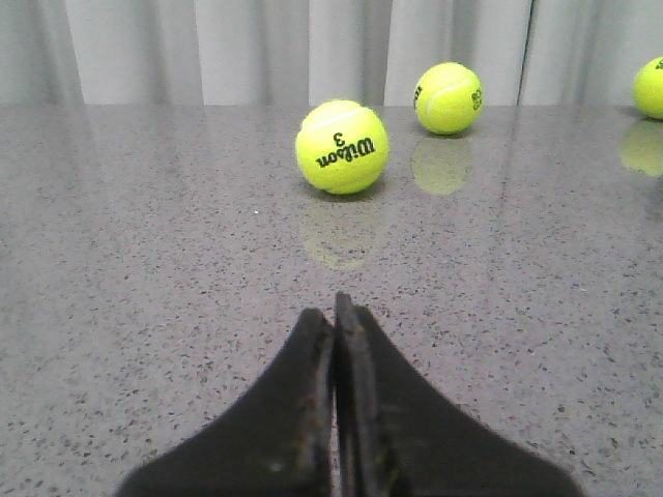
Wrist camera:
I'd like the distance from the camera to pixel (419,322).
24.6 cm from the camera.
Where in the image can you see a Wilson ball? (Use "missing" if it's out of view.)
(343,145)
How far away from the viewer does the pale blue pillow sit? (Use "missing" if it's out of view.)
missing
